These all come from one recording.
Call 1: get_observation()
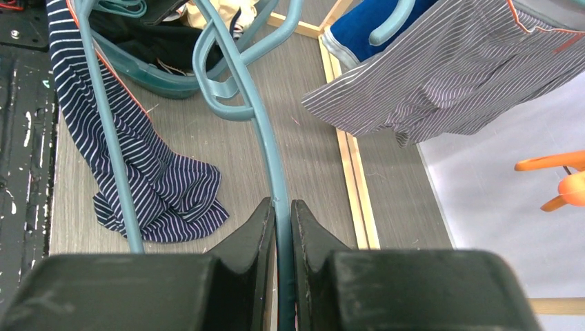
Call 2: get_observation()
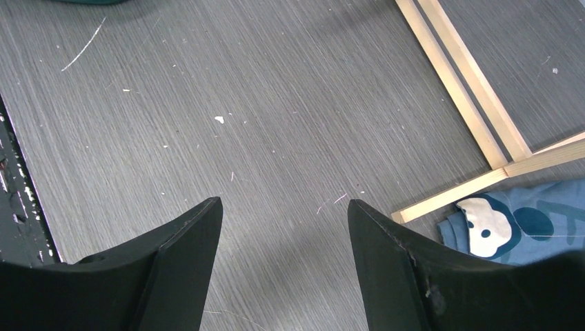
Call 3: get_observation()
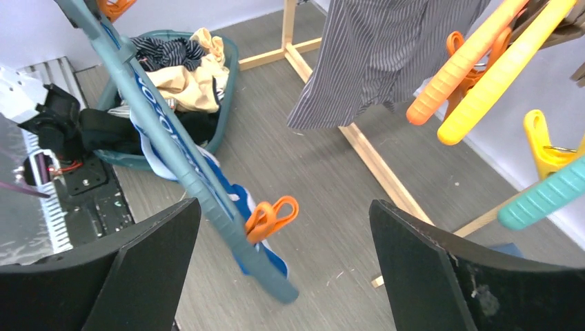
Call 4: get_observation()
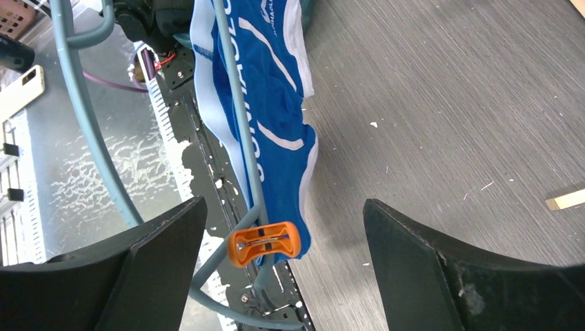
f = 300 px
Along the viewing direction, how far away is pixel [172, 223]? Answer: 10.9 cm
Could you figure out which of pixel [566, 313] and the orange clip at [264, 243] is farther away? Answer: The orange clip at [264, 243]
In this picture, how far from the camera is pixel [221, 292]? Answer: 43.9 cm
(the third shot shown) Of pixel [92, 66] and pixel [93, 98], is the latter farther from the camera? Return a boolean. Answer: False
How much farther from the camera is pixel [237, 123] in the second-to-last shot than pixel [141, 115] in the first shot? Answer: 28.1 cm
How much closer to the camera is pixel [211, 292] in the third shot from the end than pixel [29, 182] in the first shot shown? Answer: 7.8 cm
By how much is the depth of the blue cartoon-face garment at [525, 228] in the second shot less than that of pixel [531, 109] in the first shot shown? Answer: 26.7 cm
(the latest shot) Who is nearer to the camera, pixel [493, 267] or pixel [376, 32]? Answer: Pixel [493, 267]
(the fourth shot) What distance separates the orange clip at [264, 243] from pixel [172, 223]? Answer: 6.2 cm
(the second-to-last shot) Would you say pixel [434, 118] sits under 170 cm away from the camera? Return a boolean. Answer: True
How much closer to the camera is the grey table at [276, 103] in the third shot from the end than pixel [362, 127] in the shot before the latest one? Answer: 36.5 cm
